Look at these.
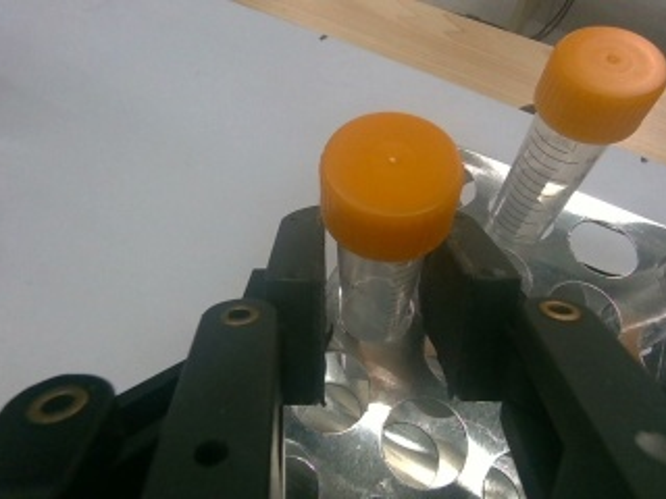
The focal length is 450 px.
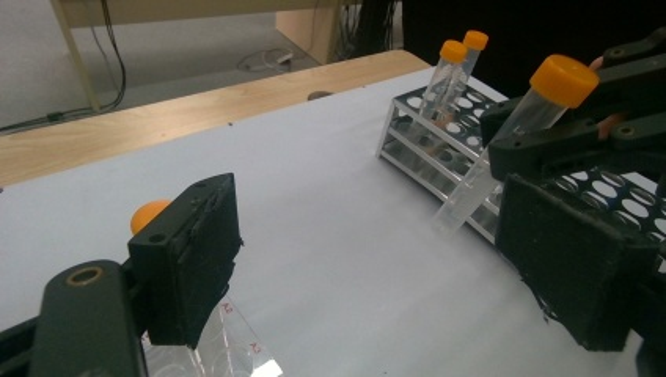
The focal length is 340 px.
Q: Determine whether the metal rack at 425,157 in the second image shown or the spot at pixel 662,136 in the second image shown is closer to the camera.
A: spot at pixel 662,136 in the second image shown
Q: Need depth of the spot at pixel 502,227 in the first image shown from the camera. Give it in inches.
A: 4.8
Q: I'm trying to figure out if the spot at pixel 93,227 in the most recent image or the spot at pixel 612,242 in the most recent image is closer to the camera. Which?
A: spot at pixel 612,242 in the most recent image
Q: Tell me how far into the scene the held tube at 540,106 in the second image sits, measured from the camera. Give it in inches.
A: 5.3
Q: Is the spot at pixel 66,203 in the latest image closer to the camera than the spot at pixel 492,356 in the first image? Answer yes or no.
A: no
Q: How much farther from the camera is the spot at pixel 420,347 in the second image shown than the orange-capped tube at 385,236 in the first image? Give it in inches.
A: 7.1
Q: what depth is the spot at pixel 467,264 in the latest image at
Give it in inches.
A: 11.5
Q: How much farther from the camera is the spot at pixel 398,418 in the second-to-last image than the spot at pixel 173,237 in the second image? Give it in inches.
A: 1.4
